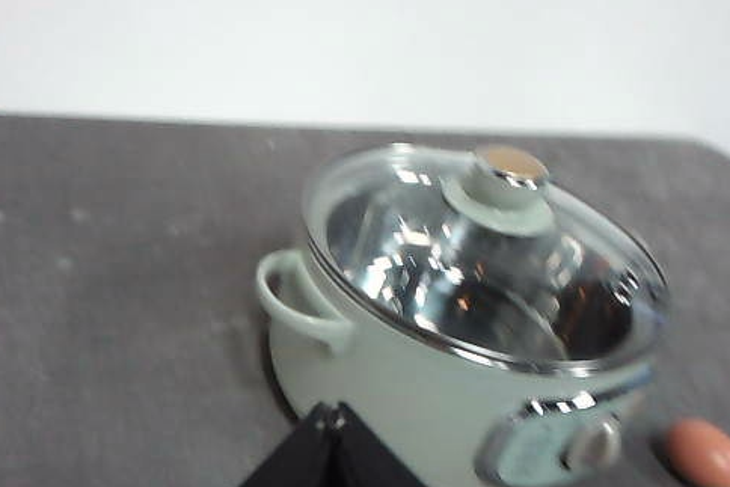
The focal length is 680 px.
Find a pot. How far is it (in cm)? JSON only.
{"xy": [456, 347], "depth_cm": 34.6}
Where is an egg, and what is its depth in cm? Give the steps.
Pixel: (703, 453)
Edges: (691, 481), (724, 432)
Span in the image = √((724 - 691)² + (481 - 432)²) = 59 px
Physical span ≈ 4.3 cm
Distance = focal length × physical span / span in the image = 680 × 4.3 / 59 = 49.6 cm
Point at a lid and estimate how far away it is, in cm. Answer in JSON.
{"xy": [555, 260], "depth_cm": 51.3}
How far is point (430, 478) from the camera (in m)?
0.397
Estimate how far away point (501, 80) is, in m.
0.921
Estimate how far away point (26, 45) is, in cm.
69.7
